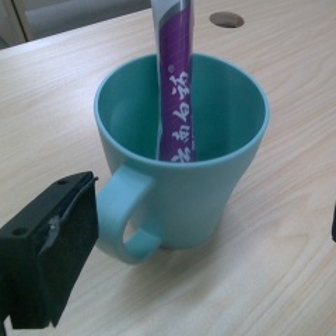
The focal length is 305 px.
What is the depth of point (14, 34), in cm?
128.7
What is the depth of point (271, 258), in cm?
20.9
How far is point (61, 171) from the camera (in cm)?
24.4
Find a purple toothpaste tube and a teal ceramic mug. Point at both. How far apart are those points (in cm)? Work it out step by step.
Purple toothpaste tube: at (175, 91), depth: about 14.9 cm
Teal ceramic mug: at (189, 199), depth: about 14.6 cm
Difference in the image plane: about 5.3 cm
Depth difference = 14.9 - 14.6 = 0.3 cm
Distance = sqrt(difference in the image plane^2 + depth difference^2) = sqrt(5.3^2 + 0.3^2) = 5.3 cm
